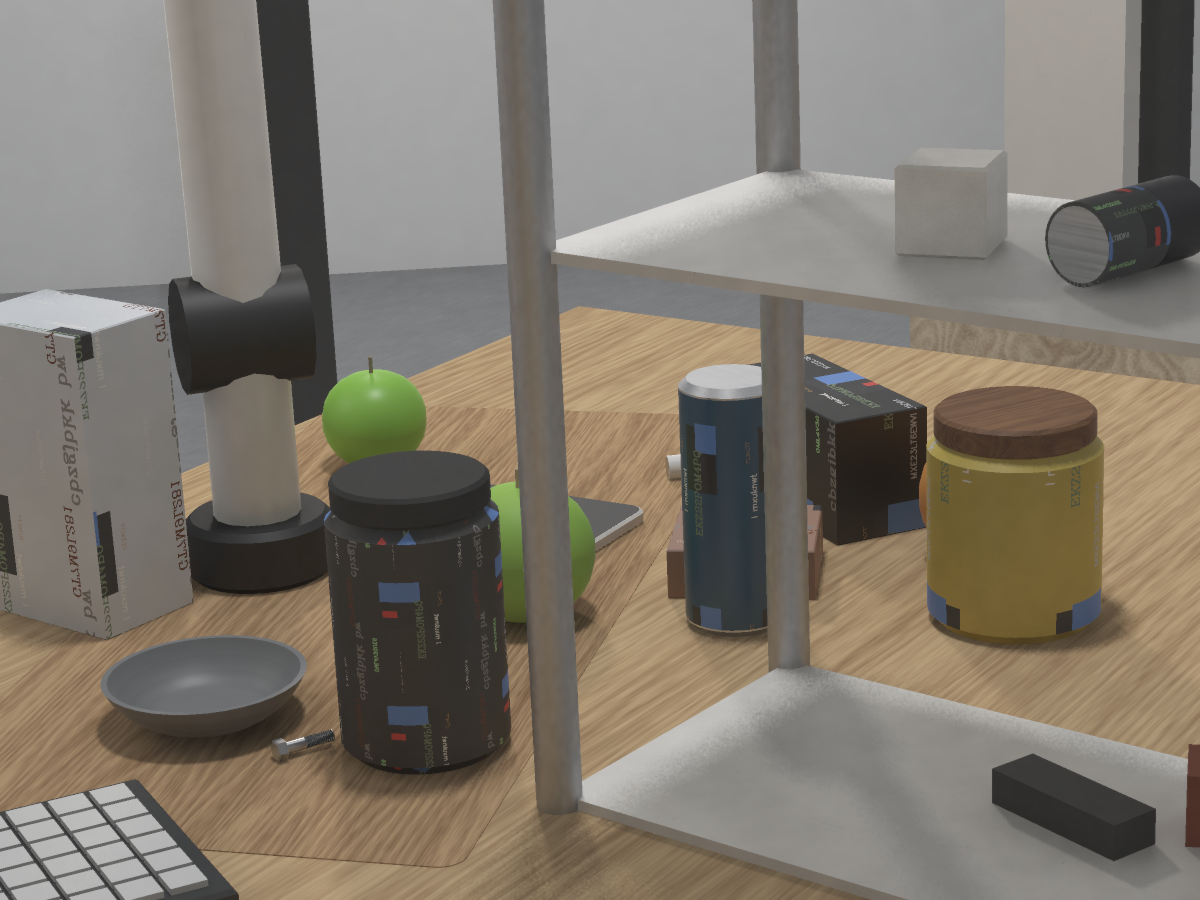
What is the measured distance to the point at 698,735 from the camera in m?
1.225

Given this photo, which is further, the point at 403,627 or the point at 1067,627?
the point at 1067,627

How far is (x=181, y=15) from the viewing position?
1.371 m

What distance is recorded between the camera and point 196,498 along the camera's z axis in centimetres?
160.7

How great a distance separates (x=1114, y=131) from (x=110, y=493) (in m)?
2.873

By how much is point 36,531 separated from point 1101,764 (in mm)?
579

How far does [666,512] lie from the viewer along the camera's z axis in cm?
154.3

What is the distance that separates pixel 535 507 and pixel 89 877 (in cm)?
24.2

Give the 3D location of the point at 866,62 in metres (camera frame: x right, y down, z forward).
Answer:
(0.496, -0.721, 4.860)

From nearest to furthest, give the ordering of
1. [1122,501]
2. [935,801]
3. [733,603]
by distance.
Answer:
1. [935,801]
2. [733,603]
3. [1122,501]

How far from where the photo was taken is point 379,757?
1203 mm

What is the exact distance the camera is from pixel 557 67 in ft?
15.817

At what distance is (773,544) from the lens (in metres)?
1.279

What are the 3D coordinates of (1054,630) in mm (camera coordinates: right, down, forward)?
(230, 91, 1322)

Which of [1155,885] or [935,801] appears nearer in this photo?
[1155,885]

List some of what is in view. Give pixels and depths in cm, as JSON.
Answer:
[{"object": "bowl", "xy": [204, 684], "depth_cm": 130.7}, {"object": "battery", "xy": [1124, 231], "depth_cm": 98.2}]

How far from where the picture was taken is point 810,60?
4852 mm

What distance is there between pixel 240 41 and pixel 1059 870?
24.39 inches
